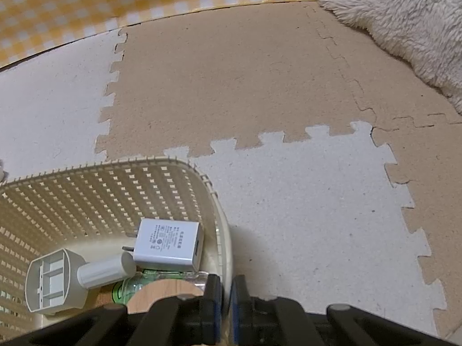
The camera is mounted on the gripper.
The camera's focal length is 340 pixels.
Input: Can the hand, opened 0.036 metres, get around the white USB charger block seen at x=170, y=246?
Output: no
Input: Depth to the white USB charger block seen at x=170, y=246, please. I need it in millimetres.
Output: approximately 238 millimetres
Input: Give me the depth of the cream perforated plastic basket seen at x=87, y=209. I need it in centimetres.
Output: approximately 24.5 centimetres
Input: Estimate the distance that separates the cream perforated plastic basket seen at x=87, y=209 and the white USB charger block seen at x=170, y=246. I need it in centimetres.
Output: approximately 7.3 centimetres
